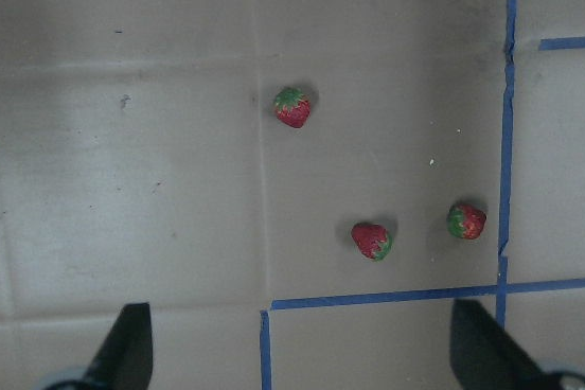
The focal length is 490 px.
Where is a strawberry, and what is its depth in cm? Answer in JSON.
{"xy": [291, 103], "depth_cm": 42.9}
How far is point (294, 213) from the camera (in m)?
0.471
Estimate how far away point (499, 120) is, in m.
0.463
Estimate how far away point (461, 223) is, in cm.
44.9
